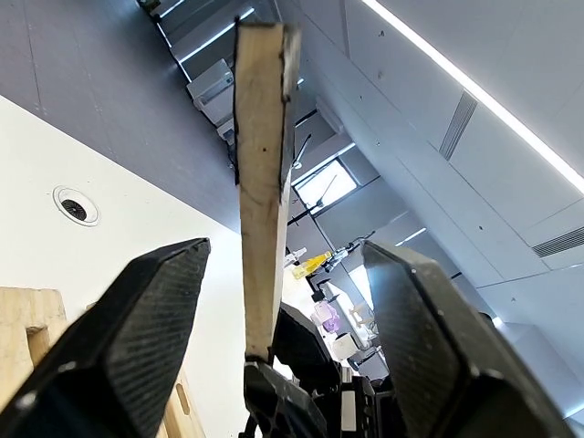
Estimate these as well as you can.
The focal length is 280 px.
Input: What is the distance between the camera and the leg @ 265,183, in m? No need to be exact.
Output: 0.08 meters
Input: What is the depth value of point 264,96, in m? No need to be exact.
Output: 0.07 meters
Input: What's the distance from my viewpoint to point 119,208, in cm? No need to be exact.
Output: 41 centimeters
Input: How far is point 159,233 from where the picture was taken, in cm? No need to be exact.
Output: 47 centimeters
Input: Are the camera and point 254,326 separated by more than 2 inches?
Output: yep
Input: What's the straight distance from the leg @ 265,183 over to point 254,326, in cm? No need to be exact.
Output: 6 centimeters
